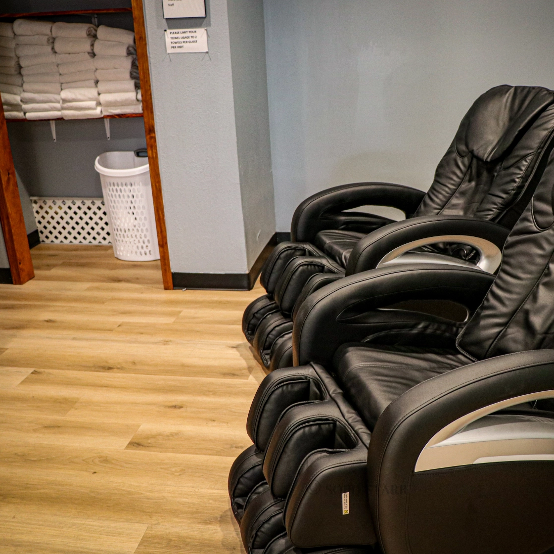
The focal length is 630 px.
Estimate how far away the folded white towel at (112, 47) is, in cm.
324.4
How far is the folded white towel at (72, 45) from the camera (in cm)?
325.4
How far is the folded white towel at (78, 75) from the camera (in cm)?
327.5
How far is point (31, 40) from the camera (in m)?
3.27
